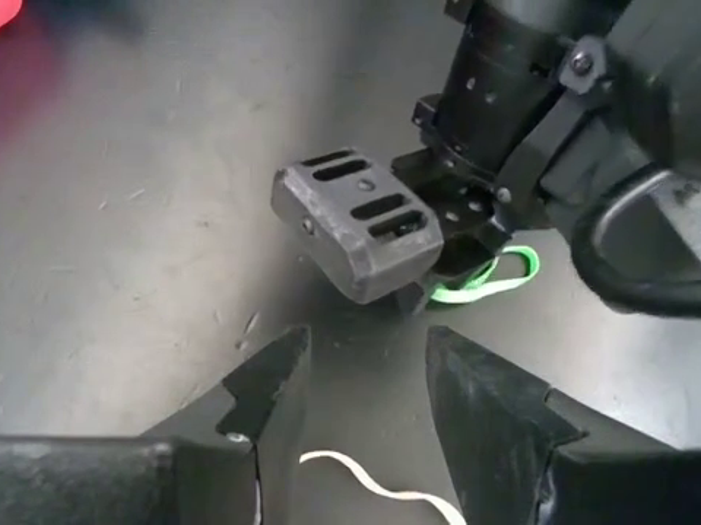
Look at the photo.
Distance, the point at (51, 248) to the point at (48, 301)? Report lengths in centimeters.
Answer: ~2.6 cm
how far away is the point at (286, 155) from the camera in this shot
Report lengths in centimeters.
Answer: ~27.4 cm
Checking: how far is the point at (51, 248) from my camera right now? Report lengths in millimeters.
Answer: ~212 mm
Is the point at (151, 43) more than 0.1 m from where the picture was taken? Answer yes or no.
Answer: Yes
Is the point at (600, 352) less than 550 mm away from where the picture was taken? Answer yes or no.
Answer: Yes
